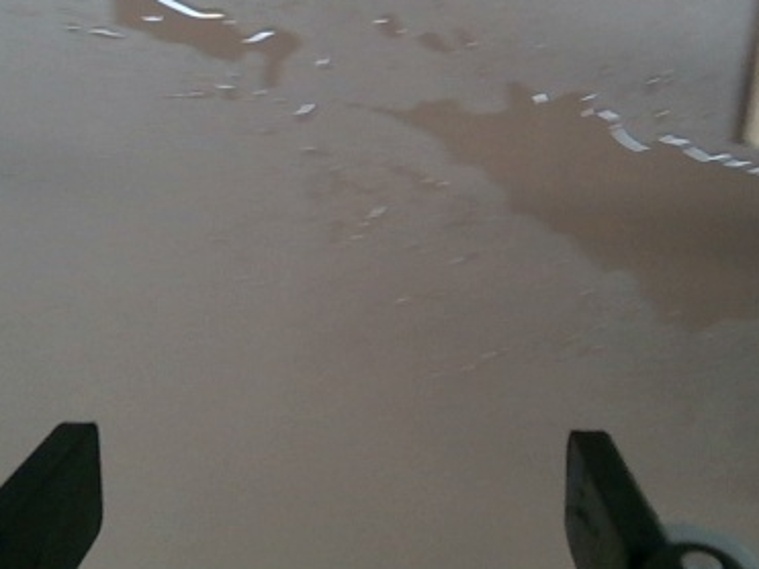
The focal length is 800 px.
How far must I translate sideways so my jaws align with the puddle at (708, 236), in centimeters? right: 22
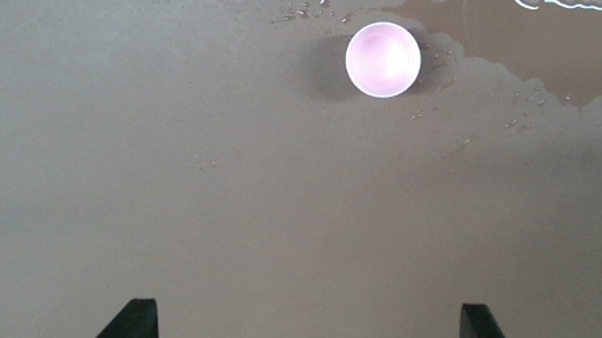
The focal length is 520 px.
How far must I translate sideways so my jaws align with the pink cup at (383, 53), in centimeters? right: 5
